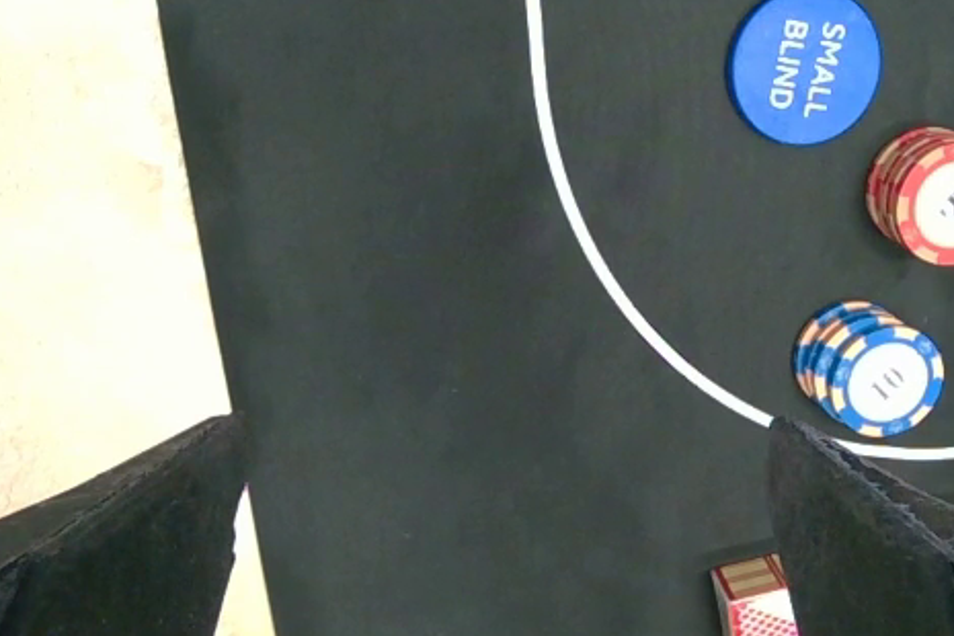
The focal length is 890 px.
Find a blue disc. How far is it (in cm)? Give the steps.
Location: (809, 56)
Edge pixels: (729, 65), (881, 65)
Size in the image = 881 - 729 = 152 px
Actual size ≈ 4.9 cm
Depth = focal length × actual size / size in the image = 890 × 4.9 / 152 = 28.7 cm
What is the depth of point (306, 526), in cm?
30.1
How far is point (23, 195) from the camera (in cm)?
26.2
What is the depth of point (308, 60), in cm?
26.1
